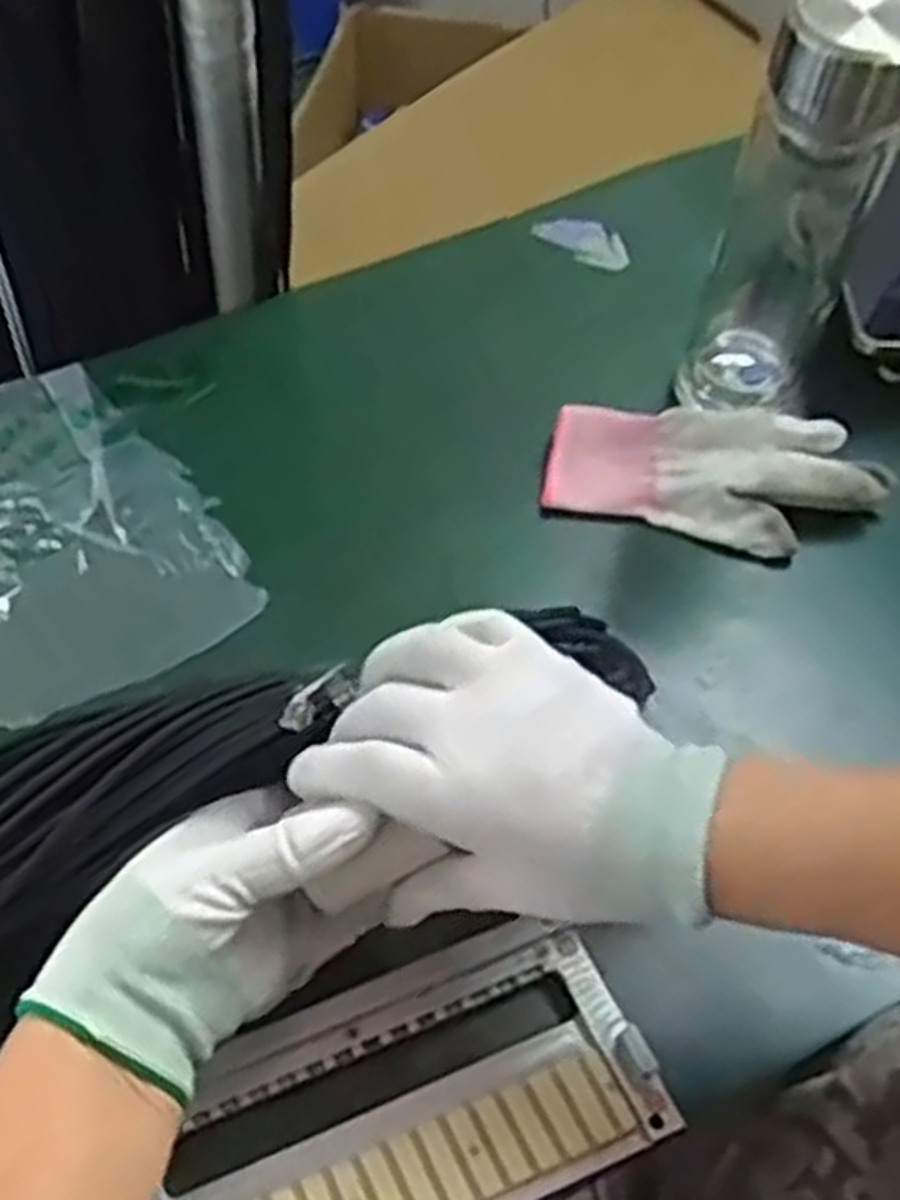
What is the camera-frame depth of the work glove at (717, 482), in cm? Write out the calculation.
Edge pixels: (548, 446), (890, 498)
True size across the view ≈ 17.6 cm
Apparent size = √((890 - 548)² + (498 - 446)²) = 346 px
Focal length ≈ 1240 px
Distance from the camera = focal length · true size / apparent size = 1240 · 17.6 / 346 = 63.1 cm
